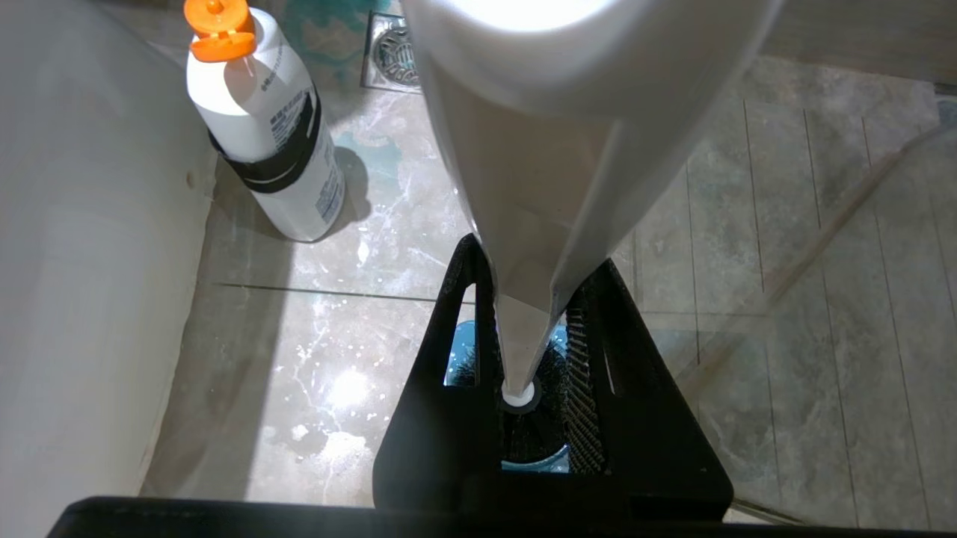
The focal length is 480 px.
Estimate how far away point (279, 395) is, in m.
0.451
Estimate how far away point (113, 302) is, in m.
0.344
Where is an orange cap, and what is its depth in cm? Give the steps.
Pixel: (220, 42)
Opposite edges: (195, 31), (254, 27)
Span in pixels = sqrt((254 - 195)^2 + (31 - 27)^2) = 59 px
Real span ≈ 2.8 cm
Distance from the camera = focal length * real span / span in pixels = 480 * 2.8 / 59 = 22.8 cm
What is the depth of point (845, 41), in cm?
57.3
